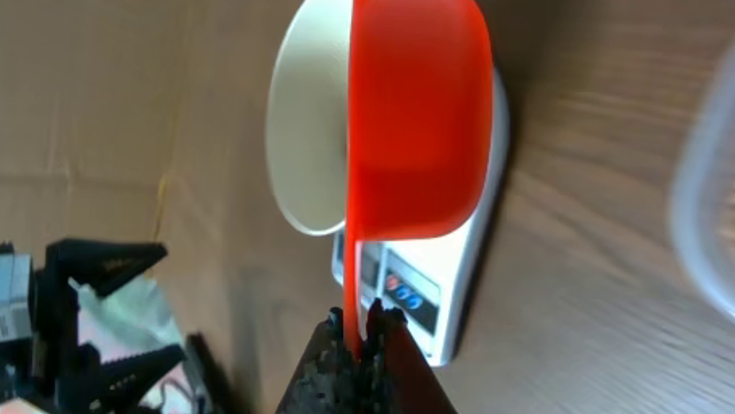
Report the depth difference of the point at (2, 10) with respect to the point at (117, 372). Give it in centimeters. Use a full sentence.
Relative to the point at (117, 372), the point at (2, 10) is further back by 48.0 cm.
Not the pixel distance, the real one: how far is the point at (117, 372) from the point at (2, 10), in centimeters? Use a full sentence.
The point at (117, 372) and the point at (2, 10) are 79.0 cm apart.
Camera distance of the point at (183, 172), in centimeters? Use a full sentence.
The z-distance from the camera to the point at (183, 172) is 95.8 cm.
What distance is the point at (536, 256) from the camera at, in centimeters? Use a full sentence.
The point at (536, 256) lies at roughly 31.7 cm from the camera.
The point at (183, 172) and the point at (251, 91): distance, in centimeters? Use a full sentence.
The point at (183, 172) and the point at (251, 91) are 32.8 cm apart.
Which is farther out, the point at (722, 18) or the point at (251, 91)? Use a full sentence.
Of the point at (722, 18) and the point at (251, 91), the more distant from the viewpoint is the point at (251, 91).
Camera distance of the point at (250, 191), in centimeters? Use a full sentence.
The camera is separated from the point at (250, 191) by 68.9 cm.
